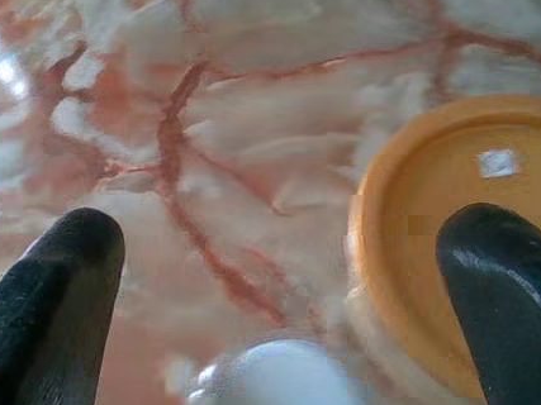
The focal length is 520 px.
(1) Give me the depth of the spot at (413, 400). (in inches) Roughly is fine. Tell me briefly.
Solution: The camera is separated from the spot at (413, 400) by 8in.
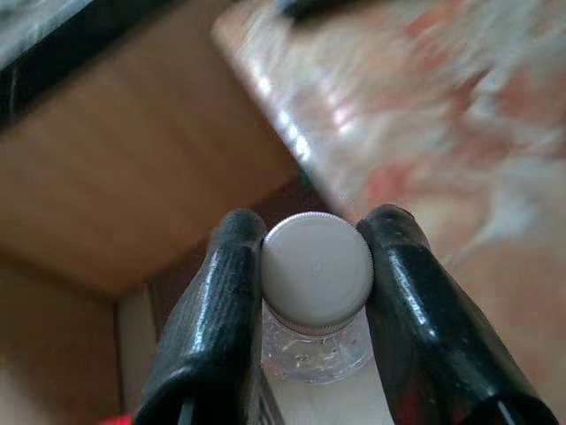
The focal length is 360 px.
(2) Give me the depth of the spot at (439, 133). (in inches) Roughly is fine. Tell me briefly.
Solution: The camera is separated from the spot at (439, 133) by 12in.
